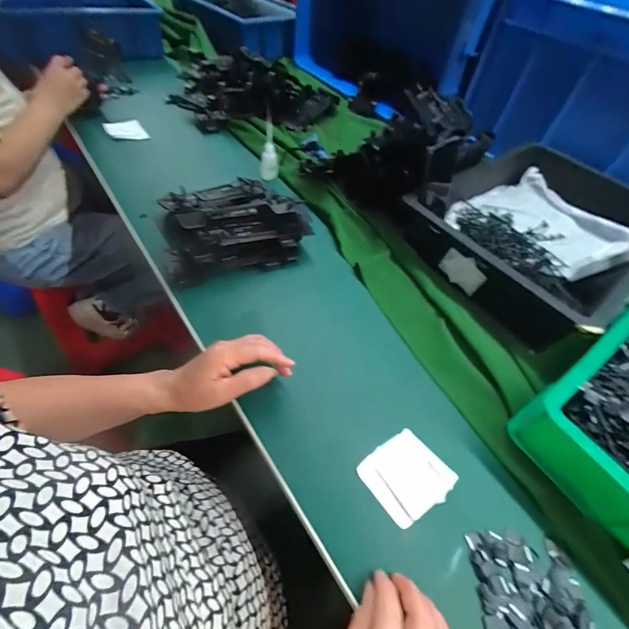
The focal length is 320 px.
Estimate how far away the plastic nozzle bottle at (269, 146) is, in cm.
62.7
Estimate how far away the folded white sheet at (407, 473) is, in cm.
34.3
